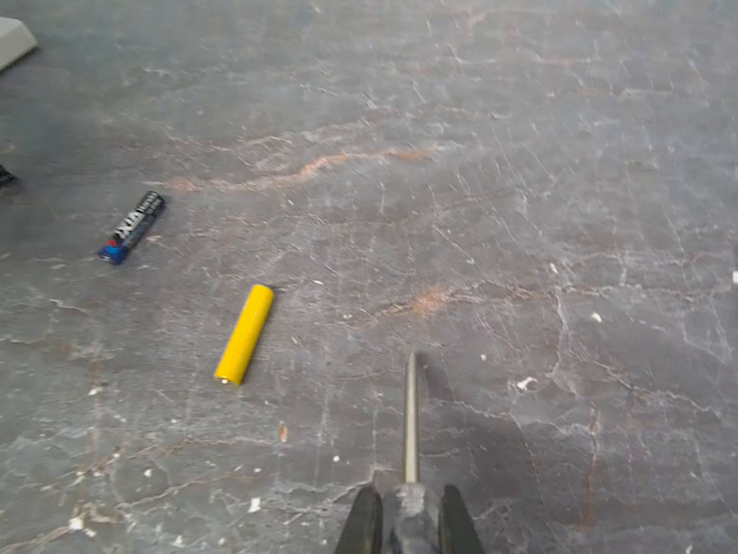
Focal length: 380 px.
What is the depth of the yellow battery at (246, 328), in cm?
16.1
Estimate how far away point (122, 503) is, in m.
0.142
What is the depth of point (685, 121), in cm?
24.4
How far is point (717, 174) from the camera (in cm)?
22.0
